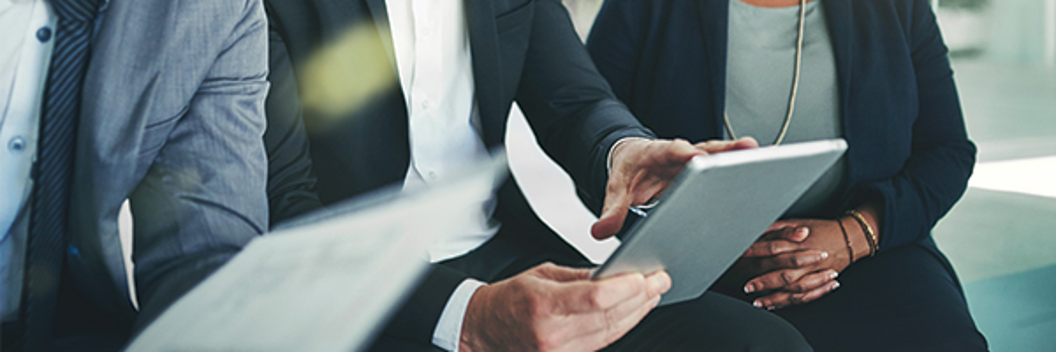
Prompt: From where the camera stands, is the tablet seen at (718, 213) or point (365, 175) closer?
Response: The tablet seen at (718, 213).

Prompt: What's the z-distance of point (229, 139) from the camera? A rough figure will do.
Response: 32 inches.

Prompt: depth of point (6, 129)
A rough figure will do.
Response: 30 inches.

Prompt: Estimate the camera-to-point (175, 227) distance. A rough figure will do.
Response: 31 inches.

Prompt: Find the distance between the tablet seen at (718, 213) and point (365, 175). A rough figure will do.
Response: 18 inches.

